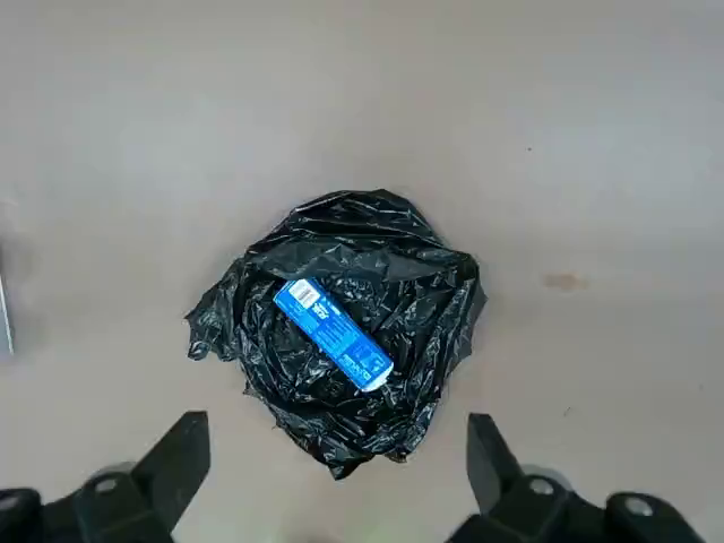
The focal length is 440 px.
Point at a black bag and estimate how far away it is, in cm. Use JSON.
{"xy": [329, 422], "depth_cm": 61.9}
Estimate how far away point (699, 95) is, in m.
0.588
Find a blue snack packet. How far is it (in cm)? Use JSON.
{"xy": [330, 333], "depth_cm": 57.6}
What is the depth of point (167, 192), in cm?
60.0
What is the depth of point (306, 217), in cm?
57.2
